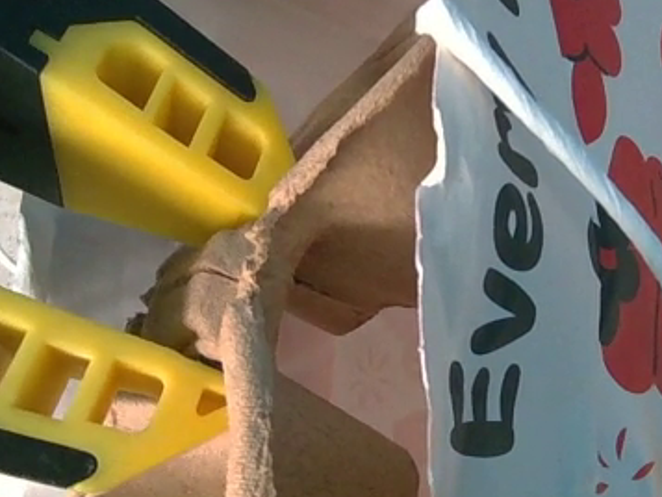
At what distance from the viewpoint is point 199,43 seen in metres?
0.141

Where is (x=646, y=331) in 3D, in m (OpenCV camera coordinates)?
(0.059, 0.016, 0.130)

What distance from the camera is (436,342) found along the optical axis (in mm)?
91

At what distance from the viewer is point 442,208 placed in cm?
9.5

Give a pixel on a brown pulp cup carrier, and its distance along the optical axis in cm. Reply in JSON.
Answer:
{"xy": [329, 216], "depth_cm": 12.9}

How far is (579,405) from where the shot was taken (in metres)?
0.112

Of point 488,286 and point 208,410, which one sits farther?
point 208,410

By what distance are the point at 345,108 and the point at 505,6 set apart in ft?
0.099

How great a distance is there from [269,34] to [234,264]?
0.096 meters

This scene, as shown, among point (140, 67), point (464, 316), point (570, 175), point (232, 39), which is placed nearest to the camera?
point (464, 316)

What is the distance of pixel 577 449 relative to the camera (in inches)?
4.33

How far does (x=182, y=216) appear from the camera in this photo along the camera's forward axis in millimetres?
153

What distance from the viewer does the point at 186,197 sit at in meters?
0.145

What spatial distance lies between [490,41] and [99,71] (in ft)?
0.223

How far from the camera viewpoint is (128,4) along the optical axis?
13.6cm

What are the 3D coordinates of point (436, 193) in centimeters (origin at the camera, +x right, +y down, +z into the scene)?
(1.4, -0.7, 9.5)

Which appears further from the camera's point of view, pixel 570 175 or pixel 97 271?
pixel 97 271

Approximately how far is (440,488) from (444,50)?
2.31 inches

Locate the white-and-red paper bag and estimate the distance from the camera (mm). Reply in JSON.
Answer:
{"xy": [627, 201], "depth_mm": 132}
